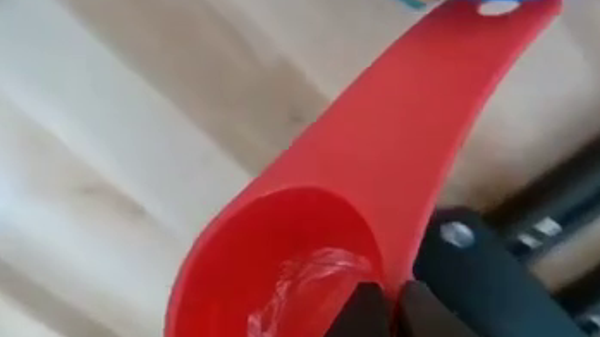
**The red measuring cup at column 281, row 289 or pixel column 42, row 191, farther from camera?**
Seen from the camera, of the red measuring cup at column 281, row 289 and pixel column 42, row 191 the further one is pixel column 42, row 191.

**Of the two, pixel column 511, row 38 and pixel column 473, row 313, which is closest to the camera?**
Weighing pixel column 511, row 38 against pixel column 473, row 313 for camera distance, the nearer is pixel column 511, row 38.

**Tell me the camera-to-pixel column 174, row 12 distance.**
The distance from the camera to pixel column 174, row 12 is 193 mm.

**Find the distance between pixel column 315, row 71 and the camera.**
Relative to the camera, pixel column 315, row 71 sits at a depth of 199 mm.

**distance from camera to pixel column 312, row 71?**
The depth of pixel column 312, row 71 is 199 mm.

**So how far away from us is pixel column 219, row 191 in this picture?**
Looking through the camera, pixel column 219, row 191 is about 223 mm away.

